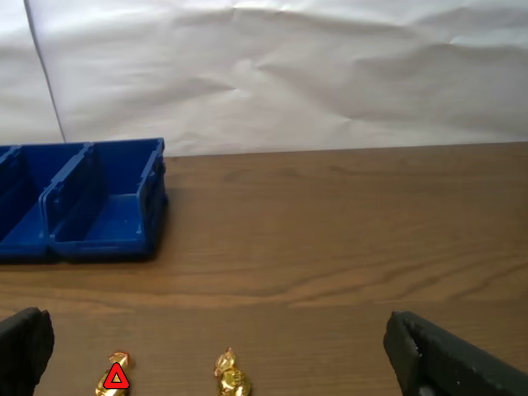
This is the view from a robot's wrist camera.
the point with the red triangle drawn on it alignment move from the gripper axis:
Left: 7.6 cm, down: 15.1 cm
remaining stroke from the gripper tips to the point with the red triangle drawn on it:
8.7 cm
